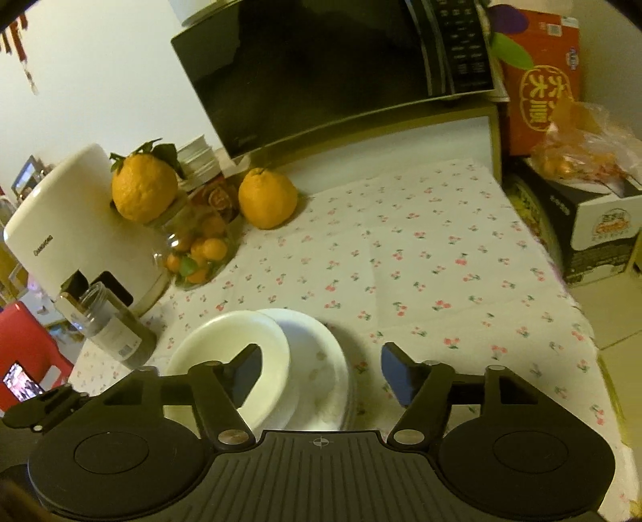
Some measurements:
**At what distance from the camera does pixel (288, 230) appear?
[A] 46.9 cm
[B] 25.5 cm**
[A] 46.9 cm

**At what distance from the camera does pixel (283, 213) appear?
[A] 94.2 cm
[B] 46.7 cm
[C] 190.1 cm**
[B] 46.7 cm

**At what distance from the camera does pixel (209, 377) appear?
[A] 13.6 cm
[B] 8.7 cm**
[B] 8.7 cm

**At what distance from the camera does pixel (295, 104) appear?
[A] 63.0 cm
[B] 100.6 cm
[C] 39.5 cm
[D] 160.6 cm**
[C] 39.5 cm

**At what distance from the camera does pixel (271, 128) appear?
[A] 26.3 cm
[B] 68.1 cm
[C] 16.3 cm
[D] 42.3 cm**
[D] 42.3 cm

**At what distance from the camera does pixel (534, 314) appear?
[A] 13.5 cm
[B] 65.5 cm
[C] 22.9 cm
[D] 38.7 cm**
[C] 22.9 cm

